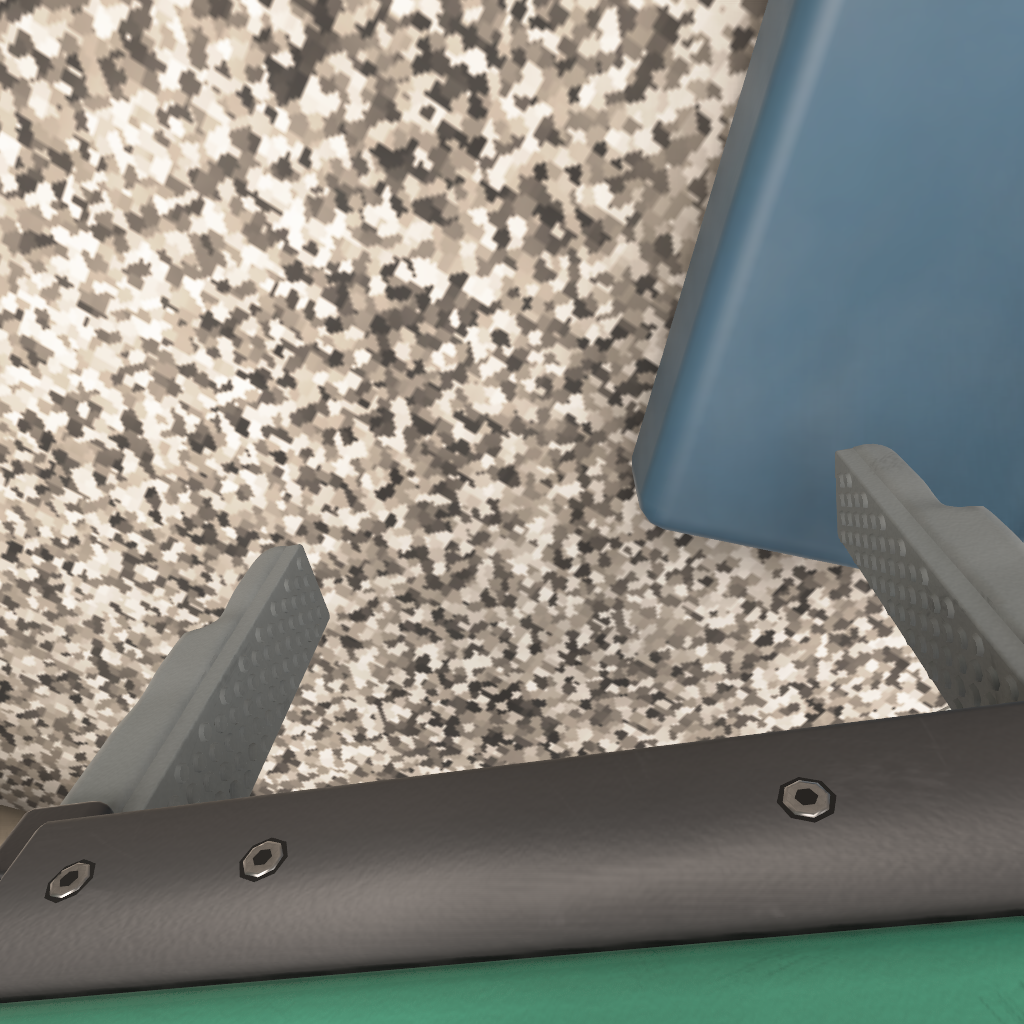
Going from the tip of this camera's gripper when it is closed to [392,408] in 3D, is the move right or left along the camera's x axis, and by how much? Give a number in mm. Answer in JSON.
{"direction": "left", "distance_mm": 46}

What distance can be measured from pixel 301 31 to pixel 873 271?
14.5 cm

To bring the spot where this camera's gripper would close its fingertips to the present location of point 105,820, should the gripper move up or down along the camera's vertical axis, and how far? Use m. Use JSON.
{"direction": "down", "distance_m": 0.028}

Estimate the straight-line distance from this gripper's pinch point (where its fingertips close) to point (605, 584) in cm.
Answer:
9.4

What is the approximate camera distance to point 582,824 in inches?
2.74

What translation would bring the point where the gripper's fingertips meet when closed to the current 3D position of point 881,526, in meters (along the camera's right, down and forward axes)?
(0.051, -0.003, -0.035)

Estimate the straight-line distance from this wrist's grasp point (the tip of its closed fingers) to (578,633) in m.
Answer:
0.107

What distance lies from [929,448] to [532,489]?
0.357 ft

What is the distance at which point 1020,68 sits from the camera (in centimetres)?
14.9

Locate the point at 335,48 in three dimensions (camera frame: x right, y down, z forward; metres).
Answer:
(-0.043, -0.113, 0.188)

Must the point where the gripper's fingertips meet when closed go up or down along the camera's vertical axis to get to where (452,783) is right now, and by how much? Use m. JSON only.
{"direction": "down", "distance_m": 0.021}

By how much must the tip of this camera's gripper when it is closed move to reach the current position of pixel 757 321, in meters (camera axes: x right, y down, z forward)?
(0.044, -0.048, 0.009)

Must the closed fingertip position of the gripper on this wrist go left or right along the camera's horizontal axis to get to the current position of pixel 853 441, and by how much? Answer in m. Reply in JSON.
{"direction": "right", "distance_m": 0.071}

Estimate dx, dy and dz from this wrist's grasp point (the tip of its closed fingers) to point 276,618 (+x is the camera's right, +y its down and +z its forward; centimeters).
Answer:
(-5.7, 1.5, -1.4)

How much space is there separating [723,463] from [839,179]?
6.6cm

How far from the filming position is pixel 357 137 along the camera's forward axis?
7.75 inches

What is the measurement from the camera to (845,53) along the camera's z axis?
0.149m

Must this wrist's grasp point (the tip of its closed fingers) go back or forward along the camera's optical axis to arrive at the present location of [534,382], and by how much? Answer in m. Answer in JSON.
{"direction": "forward", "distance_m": 0.060}

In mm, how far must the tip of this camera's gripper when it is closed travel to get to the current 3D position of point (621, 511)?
81

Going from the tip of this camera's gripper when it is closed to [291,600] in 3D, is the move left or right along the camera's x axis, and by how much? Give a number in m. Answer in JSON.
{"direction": "left", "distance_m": 0.056}
